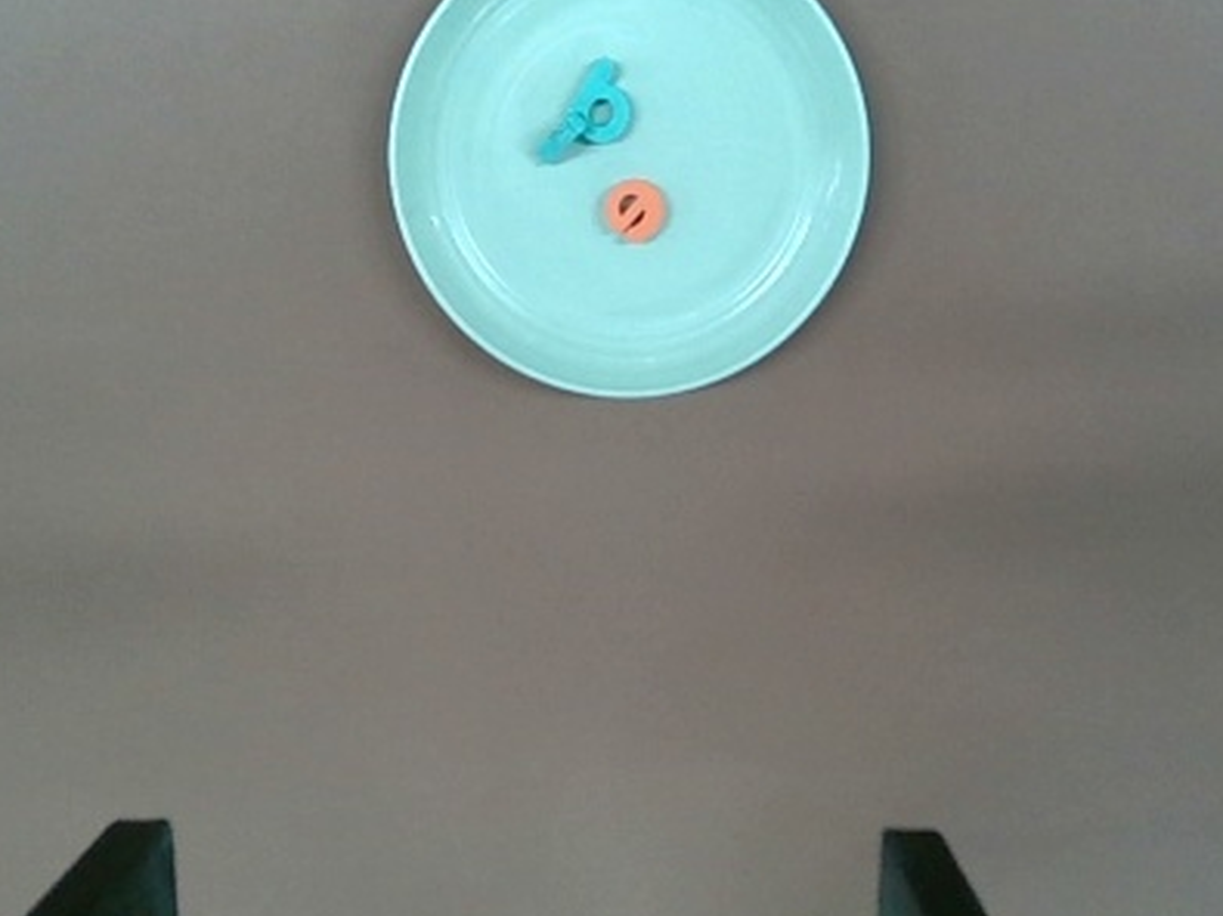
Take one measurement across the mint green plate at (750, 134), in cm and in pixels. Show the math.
Physical span ≈ 19.7 cm
Edges: (391, 154), (868, 154)
Span in pixels = 868 − 391 = 477 px
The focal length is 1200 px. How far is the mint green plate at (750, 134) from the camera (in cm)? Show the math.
Depth = focal length × physical span ÷ span in pixels = 1200 × 19.7 ÷ 477 = 49.6 cm
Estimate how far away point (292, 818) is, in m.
0.615
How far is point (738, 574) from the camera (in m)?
0.570
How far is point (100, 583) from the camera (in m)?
0.581
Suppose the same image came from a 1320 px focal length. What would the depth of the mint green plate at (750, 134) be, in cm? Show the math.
Depth = focal length × physical span ÷ span in pixels = 1320 × 19.7 ÷ 477 = 54.5 cm
